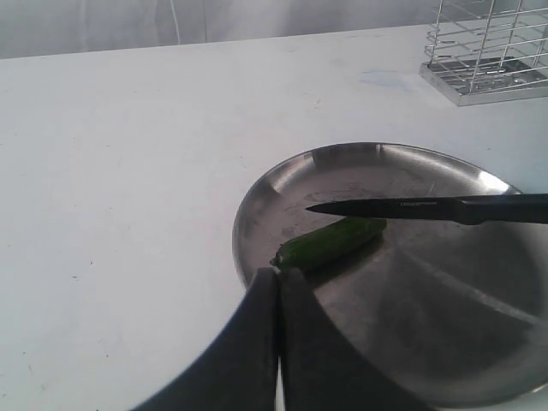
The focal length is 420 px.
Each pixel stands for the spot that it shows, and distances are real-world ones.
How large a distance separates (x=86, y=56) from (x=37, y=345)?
20.04 inches

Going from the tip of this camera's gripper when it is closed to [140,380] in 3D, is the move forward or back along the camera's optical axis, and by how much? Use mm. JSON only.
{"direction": "forward", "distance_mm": 115}

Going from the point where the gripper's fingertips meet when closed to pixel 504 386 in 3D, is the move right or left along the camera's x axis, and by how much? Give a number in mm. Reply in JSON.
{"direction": "right", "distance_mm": 124}

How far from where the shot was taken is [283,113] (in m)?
0.50

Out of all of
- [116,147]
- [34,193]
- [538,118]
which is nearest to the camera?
[34,193]

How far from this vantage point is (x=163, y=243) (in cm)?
32.3

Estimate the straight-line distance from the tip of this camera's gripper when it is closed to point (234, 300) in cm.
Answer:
16.9

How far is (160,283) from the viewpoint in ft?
0.95

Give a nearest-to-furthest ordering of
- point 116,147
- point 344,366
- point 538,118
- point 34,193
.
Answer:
1. point 344,366
2. point 34,193
3. point 116,147
4. point 538,118

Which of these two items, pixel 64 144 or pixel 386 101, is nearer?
pixel 64 144

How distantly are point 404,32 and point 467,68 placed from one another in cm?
19.1

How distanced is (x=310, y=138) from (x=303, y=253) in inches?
7.64

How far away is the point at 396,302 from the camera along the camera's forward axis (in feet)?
0.94

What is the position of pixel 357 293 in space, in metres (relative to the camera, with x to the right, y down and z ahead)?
(0.059, 0.074, 0.292)

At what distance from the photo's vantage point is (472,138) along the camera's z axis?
0.46 m

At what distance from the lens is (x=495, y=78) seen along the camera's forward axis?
1.871 ft

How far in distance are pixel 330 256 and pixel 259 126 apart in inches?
8.65

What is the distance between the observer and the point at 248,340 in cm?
8.0

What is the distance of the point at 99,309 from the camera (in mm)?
272

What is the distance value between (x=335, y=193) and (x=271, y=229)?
7.1 cm

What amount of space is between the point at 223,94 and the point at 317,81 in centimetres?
13.2

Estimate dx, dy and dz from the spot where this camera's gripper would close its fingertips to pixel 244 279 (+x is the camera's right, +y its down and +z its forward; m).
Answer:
(-0.021, 0.032, 0.167)

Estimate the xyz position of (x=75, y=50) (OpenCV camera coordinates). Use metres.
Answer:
(-0.313, -0.217, 0.678)

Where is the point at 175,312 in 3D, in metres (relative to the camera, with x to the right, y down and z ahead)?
(-0.063, 0.081, 0.272)

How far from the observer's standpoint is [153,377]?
237 millimetres

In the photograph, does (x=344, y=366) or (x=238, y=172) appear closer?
(x=344, y=366)

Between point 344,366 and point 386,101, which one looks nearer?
point 344,366
